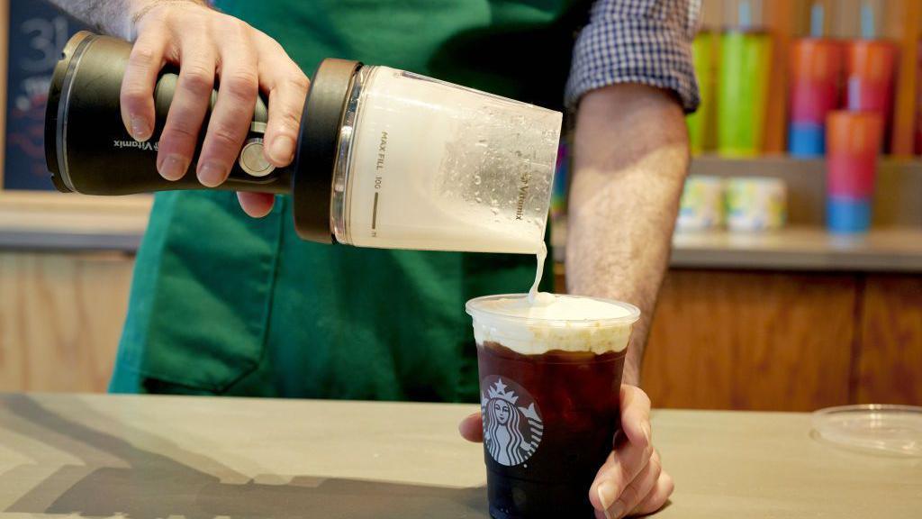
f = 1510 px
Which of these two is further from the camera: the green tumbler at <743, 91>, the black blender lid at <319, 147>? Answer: It's the green tumbler.
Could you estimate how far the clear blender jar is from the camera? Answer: It's about 85.6 centimeters away.
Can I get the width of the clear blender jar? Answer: Around 9.5 centimeters, I'd say.
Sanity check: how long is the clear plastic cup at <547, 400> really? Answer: 12.6 centimeters.
